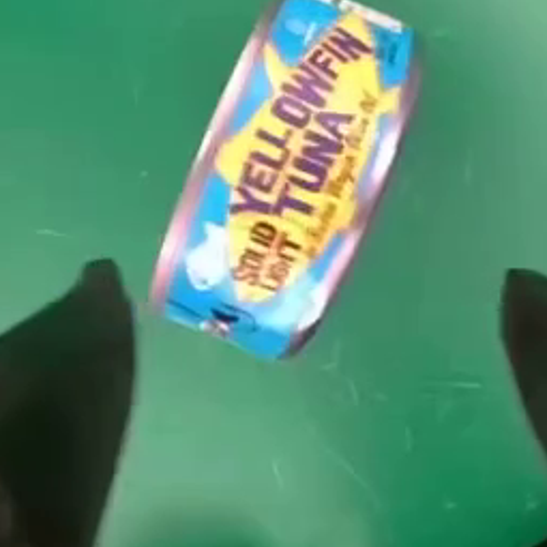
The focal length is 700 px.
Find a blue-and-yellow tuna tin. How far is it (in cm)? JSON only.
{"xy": [316, 106], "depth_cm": 12.5}
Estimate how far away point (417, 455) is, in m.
0.230
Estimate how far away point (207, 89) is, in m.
0.210
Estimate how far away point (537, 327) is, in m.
0.095
